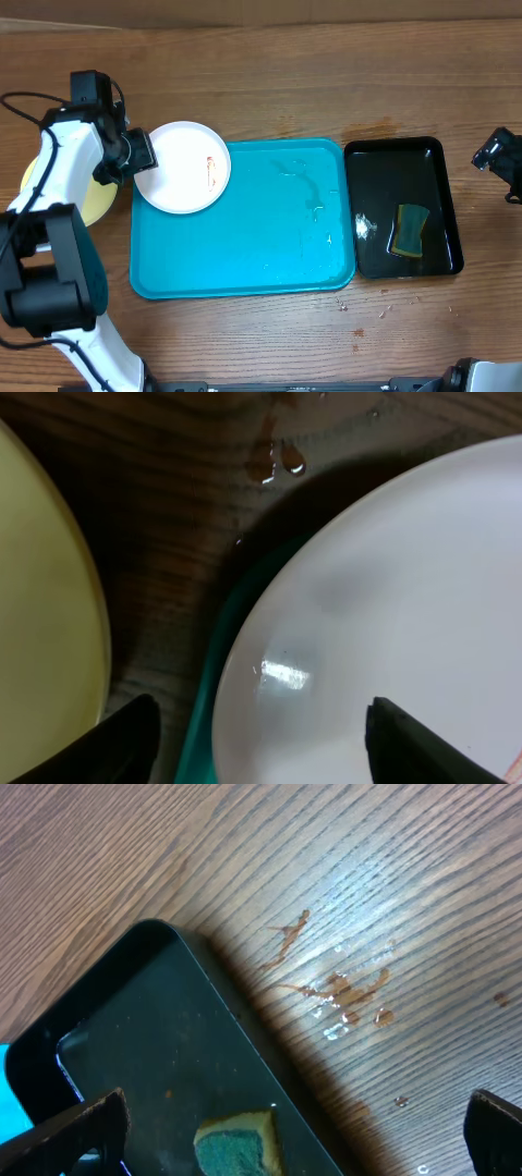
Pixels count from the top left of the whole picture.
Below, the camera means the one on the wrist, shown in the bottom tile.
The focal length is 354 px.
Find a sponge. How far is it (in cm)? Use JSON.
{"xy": [238, 1144], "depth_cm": 22.4}
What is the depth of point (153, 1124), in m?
0.271
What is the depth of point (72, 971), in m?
0.283
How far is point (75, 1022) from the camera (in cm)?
27.2
